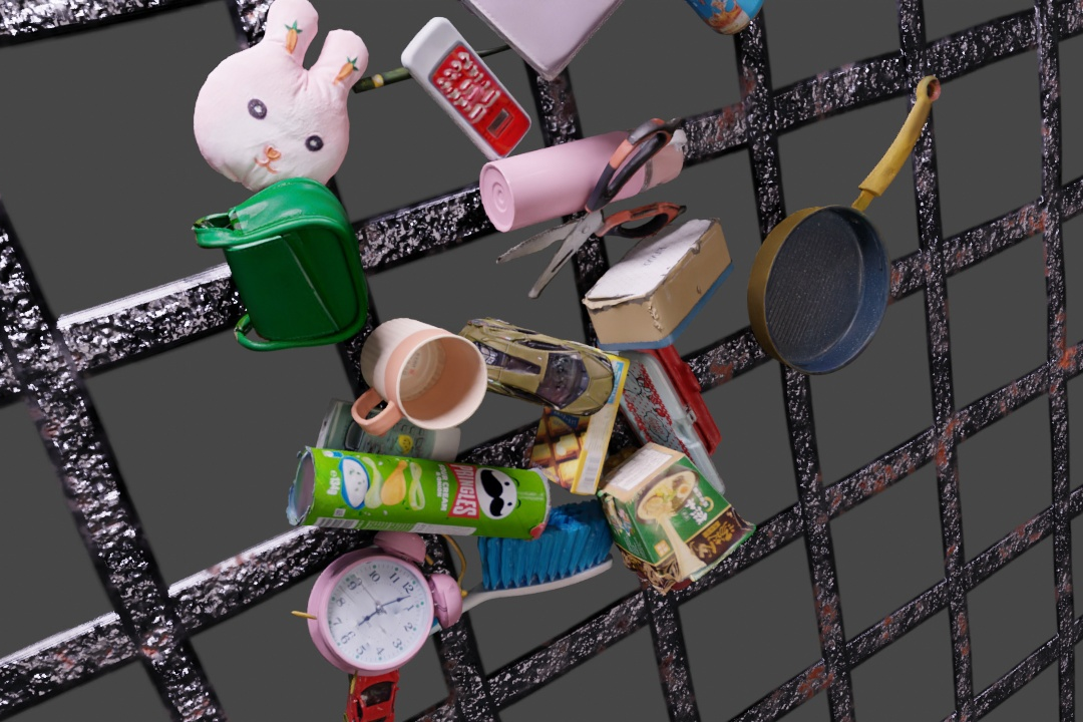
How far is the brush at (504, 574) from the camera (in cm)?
93.2
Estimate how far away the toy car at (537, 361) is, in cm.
87.1
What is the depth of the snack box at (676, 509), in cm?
91.6
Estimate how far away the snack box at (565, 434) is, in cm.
92.1
